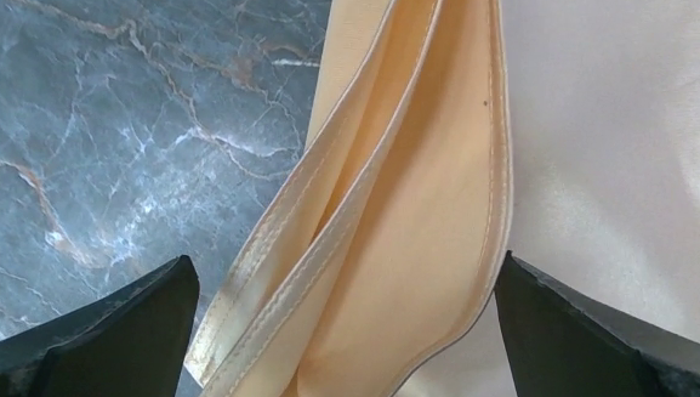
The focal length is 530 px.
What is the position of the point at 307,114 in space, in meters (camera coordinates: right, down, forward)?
(-0.016, -0.031, 0.193)

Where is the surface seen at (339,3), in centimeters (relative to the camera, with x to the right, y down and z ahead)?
(-0.4, -6.9, 18.8)

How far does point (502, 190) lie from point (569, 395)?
0.197ft

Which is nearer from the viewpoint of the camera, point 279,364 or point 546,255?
point 279,364

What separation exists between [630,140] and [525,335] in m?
0.102

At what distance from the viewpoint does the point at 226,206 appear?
192 mm

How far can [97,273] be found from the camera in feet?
0.629

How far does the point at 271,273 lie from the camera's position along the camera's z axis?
152mm

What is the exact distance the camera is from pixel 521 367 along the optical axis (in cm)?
12.6

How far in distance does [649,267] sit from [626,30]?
85mm

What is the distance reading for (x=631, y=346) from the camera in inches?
3.25

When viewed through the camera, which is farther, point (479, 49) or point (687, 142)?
point (687, 142)

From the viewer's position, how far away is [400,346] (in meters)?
0.151

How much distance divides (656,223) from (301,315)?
13.1 centimetres

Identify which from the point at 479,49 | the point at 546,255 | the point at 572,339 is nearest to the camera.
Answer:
the point at 572,339

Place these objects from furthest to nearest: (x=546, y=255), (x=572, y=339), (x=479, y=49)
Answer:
1. (x=546, y=255)
2. (x=479, y=49)
3. (x=572, y=339)

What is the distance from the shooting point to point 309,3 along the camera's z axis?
195 mm

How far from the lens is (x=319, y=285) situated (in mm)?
152

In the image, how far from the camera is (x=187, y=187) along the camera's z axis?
0.192 meters

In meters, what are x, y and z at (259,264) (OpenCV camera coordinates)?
(-0.027, 0.019, 0.153)

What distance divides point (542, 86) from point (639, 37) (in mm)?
40

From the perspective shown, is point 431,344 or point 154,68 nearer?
point 431,344

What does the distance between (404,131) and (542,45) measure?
77 millimetres
